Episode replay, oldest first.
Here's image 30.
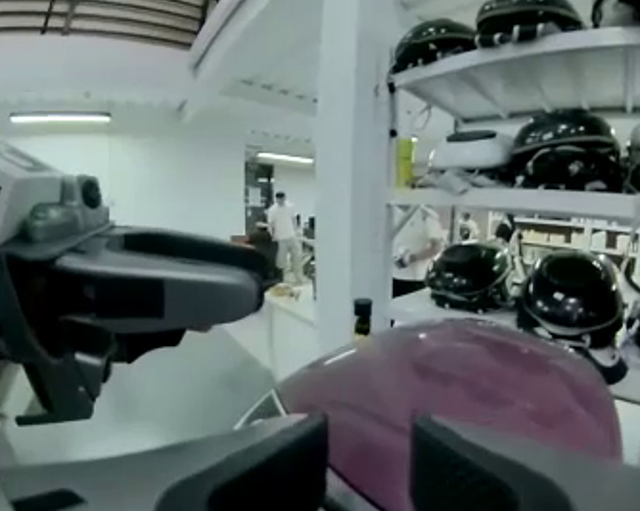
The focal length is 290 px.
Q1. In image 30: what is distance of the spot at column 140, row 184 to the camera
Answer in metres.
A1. 3.789

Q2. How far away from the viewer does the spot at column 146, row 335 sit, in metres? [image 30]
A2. 0.193

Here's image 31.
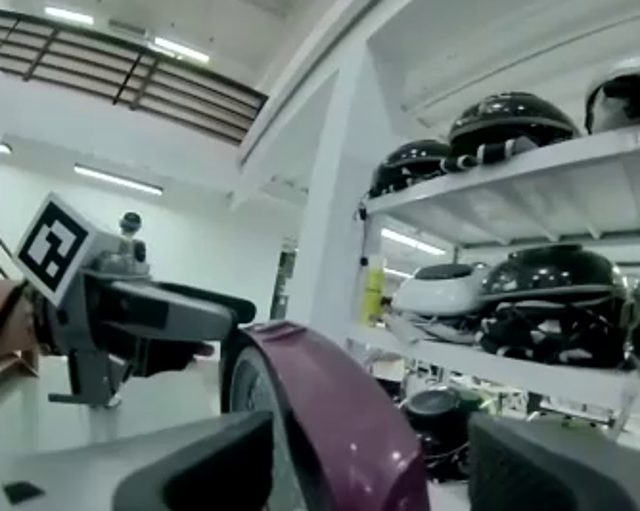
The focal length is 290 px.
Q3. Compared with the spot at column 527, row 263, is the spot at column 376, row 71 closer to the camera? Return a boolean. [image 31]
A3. False

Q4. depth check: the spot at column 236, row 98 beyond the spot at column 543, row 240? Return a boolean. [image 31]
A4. True

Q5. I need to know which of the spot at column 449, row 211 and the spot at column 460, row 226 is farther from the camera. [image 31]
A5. spot at column 460, row 226

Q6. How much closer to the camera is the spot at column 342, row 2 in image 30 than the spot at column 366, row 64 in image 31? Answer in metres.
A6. 0.166

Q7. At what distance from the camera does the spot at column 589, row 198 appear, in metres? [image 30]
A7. 0.489

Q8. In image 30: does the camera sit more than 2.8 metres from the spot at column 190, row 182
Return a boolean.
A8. True

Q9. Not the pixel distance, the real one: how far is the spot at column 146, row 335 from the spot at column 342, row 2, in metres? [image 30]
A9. 1.305

